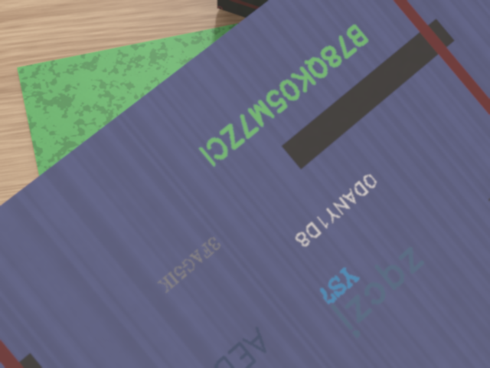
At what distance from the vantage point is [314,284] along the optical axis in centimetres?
17.5

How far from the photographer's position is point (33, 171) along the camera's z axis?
379mm

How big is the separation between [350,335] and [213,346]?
23 millimetres

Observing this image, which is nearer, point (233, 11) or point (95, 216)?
point (95, 216)

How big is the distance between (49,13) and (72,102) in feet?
0.15

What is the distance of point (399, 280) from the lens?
17.8cm

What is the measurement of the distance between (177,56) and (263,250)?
244 millimetres

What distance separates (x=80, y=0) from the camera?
16.70 inches

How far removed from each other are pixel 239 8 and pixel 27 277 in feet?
0.87

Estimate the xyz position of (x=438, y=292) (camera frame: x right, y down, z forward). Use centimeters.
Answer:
(3.3, 1.9, 17.9)

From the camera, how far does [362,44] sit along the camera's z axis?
186mm

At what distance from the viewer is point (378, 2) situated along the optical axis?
188 mm

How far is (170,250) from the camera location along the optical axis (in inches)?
6.73

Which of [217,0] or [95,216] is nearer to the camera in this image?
[95,216]

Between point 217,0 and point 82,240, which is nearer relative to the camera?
point 82,240

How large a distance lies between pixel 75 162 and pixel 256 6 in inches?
9.90

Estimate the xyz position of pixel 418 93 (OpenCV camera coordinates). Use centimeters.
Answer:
(3.1, -1.6, 18.6)

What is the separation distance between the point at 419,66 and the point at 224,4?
0.24m

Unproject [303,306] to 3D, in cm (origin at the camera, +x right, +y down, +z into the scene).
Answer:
(1.0, 2.0, 17.4)

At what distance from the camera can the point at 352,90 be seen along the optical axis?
0.18 m

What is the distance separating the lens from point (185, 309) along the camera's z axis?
169 millimetres
